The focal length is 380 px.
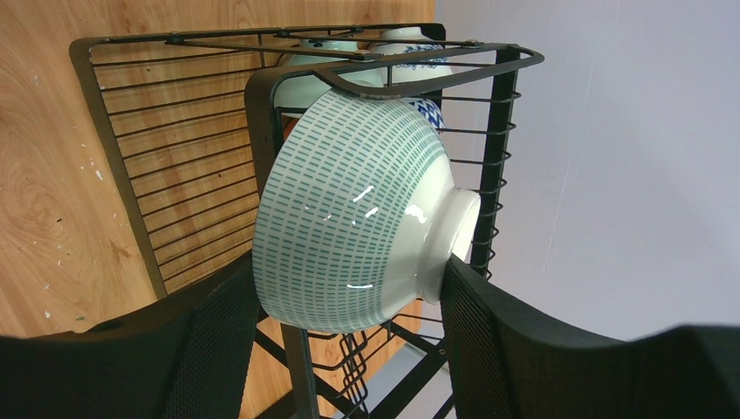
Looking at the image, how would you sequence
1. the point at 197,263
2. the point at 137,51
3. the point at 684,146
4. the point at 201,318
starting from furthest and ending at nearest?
the point at 684,146
the point at 197,263
the point at 137,51
the point at 201,318

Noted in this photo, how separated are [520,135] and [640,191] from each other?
0.173 m

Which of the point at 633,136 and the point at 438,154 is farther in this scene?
the point at 633,136

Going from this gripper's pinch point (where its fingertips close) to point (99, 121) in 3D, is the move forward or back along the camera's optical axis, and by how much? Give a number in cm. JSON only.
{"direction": "forward", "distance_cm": 11.5}

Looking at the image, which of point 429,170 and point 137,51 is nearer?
point 429,170

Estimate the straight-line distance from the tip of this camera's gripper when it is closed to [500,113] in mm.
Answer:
200

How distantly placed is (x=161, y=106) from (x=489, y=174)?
0.290 metres

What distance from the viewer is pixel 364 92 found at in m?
0.126

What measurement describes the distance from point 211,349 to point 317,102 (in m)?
0.081

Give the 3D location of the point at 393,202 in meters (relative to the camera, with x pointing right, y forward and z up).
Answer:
(0.008, 0.115, 0.001)

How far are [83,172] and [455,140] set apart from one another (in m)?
0.524

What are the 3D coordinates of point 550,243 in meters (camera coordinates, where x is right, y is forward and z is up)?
(0.295, 0.601, -0.059)

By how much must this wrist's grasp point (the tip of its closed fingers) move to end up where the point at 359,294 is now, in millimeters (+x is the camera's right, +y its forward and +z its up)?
(4, -32, -8)

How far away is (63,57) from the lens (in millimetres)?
270

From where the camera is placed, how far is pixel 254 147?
14.9 cm

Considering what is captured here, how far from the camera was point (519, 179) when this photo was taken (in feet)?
1.951

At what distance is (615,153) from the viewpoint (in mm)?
491

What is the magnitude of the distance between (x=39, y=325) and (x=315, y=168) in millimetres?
344

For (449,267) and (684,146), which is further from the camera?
(684,146)

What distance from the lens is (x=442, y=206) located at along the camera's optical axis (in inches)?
4.97

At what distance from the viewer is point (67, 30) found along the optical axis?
268 millimetres

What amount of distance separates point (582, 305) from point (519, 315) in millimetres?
631

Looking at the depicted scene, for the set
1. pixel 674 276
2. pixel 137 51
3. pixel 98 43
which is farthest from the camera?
pixel 674 276

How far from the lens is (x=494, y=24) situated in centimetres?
53.0

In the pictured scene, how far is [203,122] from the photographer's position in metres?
0.361

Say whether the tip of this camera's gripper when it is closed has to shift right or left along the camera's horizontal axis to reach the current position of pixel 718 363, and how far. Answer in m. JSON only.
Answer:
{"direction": "right", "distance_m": 0.036}

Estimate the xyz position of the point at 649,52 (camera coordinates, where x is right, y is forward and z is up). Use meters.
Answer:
(0.326, 0.428, 0.178)
